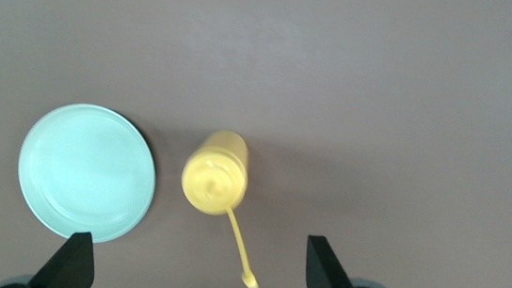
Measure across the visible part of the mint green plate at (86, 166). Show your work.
Actual span ≈ 19.9 cm
Edge pixels: (18, 161), (154, 182)
Span in pixels = √((154 − 18)² + (182 − 161)²) = 138 px
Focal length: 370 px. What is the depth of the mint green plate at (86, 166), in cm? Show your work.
Distance from the camera = focal length × actual span ÷ span in pixels = 370 × 19.9 ÷ 138 = 53.4 cm
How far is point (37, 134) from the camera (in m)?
0.520
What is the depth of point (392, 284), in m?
0.515
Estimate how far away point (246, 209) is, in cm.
52.6
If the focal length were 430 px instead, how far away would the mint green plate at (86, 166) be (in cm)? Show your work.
Distance from the camera = focal length × actual span ÷ span in pixels = 430 × 19.9 ÷ 138 = 62.0 cm
